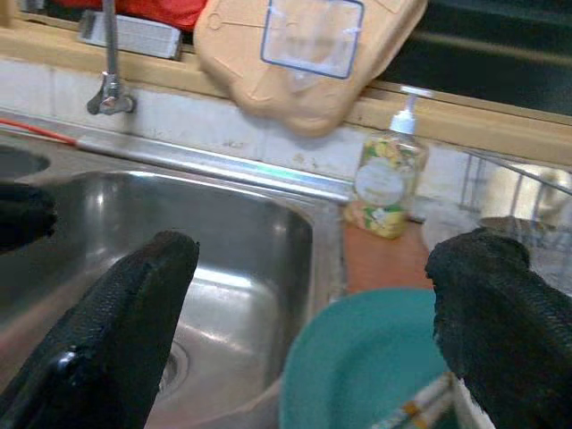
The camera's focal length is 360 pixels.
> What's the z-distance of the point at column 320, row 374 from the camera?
I'd estimate 0.19m.
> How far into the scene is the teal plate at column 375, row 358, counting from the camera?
Maybe 0.22m.
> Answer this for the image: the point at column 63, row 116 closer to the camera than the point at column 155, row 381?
No
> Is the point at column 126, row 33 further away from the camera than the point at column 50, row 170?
Yes
